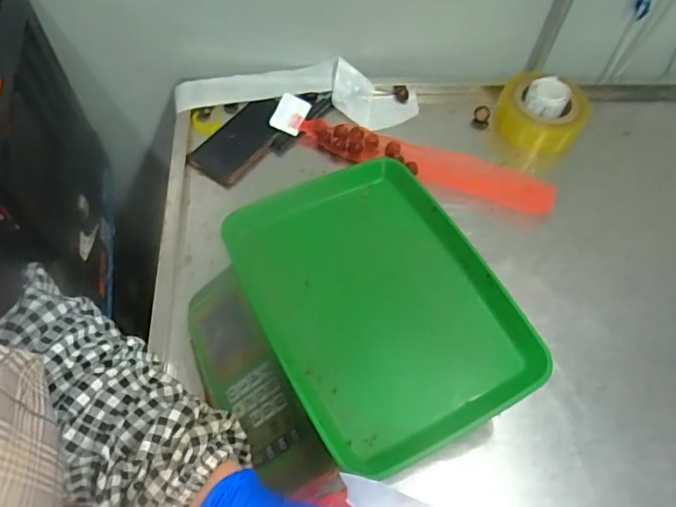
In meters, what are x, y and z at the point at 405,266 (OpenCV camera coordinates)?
(0.069, 0.013, 0.542)

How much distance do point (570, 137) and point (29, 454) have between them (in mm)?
757

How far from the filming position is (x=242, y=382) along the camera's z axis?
51.5 cm

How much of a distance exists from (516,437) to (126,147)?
0.798m

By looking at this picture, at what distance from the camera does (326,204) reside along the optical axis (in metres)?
0.578

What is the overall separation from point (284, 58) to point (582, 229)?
1.708 ft

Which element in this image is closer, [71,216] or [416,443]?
[416,443]

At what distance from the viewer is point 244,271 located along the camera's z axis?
1.688 ft

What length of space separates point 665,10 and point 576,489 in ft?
2.282

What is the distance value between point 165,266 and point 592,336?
514 mm

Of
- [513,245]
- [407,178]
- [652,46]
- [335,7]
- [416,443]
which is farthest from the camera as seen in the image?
[652,46]

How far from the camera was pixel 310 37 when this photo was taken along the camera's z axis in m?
0.812

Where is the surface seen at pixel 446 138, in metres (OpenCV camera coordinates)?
(0.170, -0.181, 0.826)

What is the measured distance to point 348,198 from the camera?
0.586 m

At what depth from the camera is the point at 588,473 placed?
1.771 feet

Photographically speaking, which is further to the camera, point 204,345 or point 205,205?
point 205,205

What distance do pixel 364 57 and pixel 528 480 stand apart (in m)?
0.660

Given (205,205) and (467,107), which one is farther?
(467,107)

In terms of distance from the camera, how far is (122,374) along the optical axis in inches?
13.36

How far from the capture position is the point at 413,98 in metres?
0.839

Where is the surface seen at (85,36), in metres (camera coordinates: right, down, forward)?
(-0.376, -0.324, 0.787)

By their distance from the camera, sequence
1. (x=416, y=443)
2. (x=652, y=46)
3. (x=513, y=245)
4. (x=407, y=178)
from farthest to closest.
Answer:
(x=652, y=46) → (x=513, y=245) → (x=407, y=178) → (x=416, y=443)

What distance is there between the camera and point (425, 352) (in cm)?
49.8
